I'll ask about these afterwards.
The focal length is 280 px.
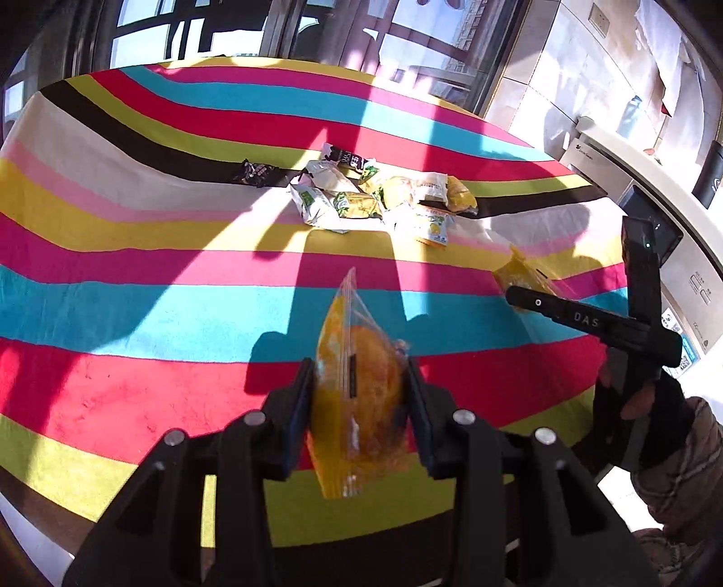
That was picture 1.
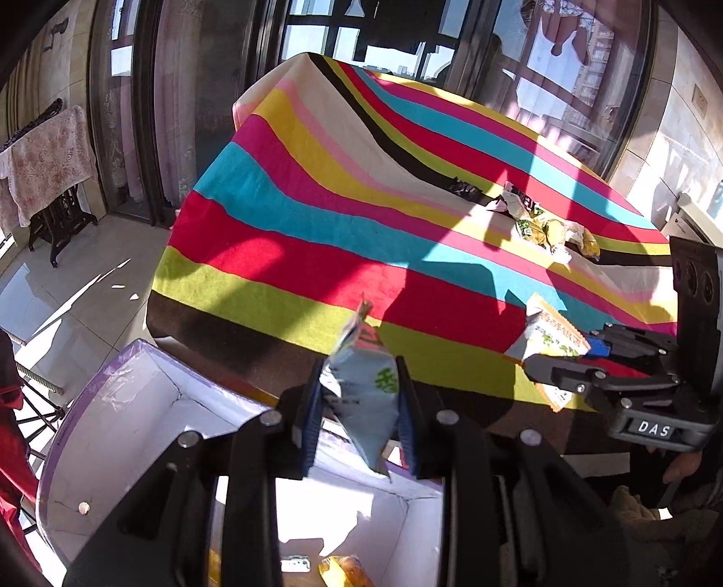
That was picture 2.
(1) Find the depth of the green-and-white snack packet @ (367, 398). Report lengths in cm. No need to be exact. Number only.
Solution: 10
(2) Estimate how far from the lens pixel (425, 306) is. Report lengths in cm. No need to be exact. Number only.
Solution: 23
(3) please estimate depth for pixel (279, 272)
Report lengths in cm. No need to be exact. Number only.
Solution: 23
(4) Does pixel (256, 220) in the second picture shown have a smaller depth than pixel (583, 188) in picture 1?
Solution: Yes
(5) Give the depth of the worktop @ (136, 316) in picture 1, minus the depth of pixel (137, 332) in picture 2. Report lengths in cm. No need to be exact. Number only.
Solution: -59
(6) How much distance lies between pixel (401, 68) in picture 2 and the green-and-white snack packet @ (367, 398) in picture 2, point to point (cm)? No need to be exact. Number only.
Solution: 192
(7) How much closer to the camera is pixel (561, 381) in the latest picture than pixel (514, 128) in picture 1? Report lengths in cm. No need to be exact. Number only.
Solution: 38
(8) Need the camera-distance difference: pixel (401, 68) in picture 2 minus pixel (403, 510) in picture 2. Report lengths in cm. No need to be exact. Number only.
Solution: 106
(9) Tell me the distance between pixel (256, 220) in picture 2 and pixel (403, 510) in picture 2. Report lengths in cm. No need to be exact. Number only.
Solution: 35
